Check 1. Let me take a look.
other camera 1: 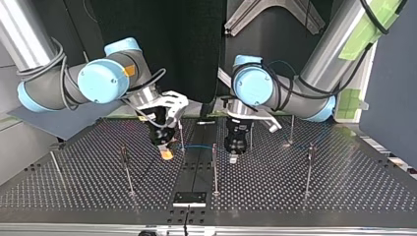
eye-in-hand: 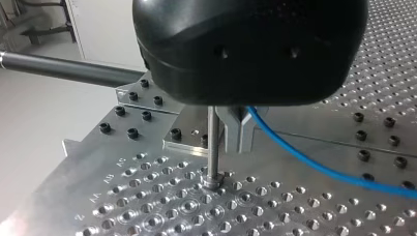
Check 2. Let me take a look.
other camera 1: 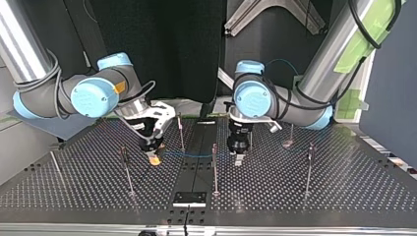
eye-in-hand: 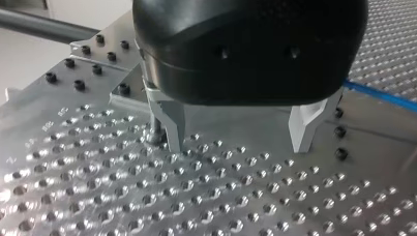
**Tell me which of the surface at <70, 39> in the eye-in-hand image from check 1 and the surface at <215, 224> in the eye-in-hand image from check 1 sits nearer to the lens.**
The surface at <215, 224> in the eye-in-hand image from check 1.

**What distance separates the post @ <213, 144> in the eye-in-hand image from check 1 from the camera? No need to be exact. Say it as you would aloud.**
Two hundred twenty-nine millimetres.

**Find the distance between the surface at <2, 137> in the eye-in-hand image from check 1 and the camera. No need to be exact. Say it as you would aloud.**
One thousand four hundred millimetres.

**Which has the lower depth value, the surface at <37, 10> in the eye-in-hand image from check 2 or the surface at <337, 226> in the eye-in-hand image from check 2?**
The surface at <337, 226> in the eye-in-hand image from check 2.

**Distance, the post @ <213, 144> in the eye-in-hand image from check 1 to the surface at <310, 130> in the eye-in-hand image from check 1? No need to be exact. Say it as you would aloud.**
One hundred twenty-nine millimetres.

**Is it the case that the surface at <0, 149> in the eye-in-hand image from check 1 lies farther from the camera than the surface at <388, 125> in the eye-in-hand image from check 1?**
Yes.

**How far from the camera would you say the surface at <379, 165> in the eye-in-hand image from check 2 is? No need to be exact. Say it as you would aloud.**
Two hundred sixty-two millimetres.

